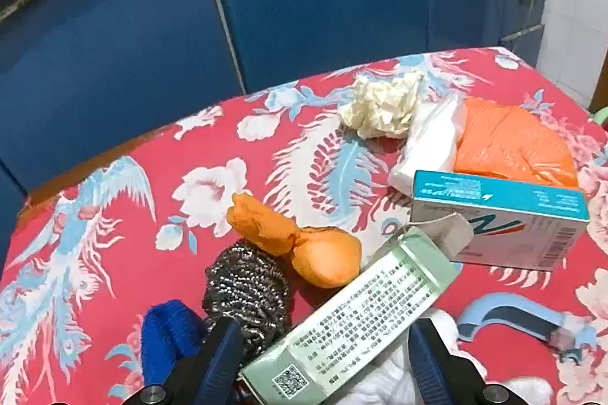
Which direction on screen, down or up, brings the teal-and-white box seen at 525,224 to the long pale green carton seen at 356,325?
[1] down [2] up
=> 1
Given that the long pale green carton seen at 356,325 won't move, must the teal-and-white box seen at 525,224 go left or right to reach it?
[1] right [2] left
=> 2
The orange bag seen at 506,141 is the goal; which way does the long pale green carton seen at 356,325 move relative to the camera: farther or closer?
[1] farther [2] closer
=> 1
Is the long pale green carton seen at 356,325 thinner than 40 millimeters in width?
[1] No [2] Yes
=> 2
